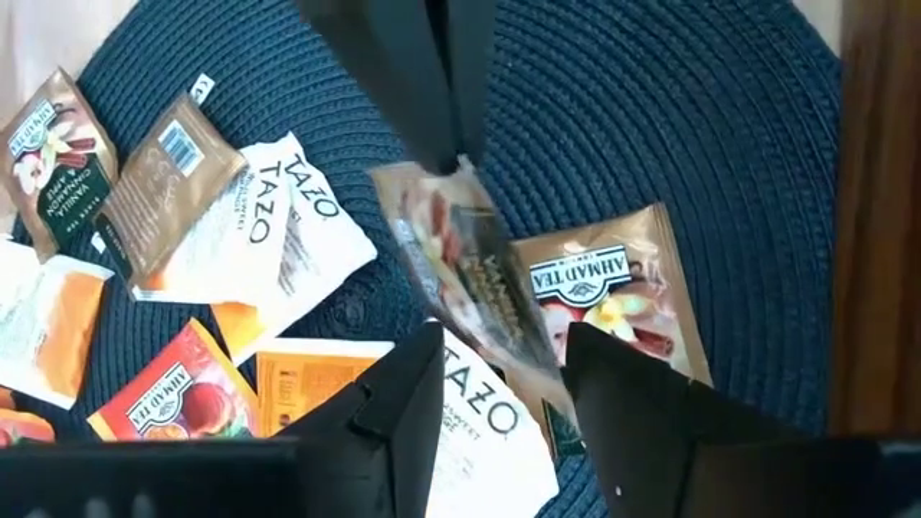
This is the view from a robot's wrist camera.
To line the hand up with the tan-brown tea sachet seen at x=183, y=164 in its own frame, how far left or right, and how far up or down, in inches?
The sideways and vertical offset from the gripper's axis to the tan-brown tea sachet seen at x=183, y=164 is 5.3 inches left and 0.9 inches up.
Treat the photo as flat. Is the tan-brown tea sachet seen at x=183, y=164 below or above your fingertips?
In the photo, the tan-brown tea sachet seen at x=183, y=164 is above the fingertips.
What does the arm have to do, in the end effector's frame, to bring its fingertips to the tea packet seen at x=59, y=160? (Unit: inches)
The TCP reaches the tea packet seen at x=59, y=160 after a tool-frame translation of 8.3 inches left, 0.8 inches up and 5.2 inches forward.
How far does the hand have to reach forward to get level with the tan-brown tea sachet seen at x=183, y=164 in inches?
The tan-brown tea sachet seen at x=183, y=164 is 4.2 inches ahead.
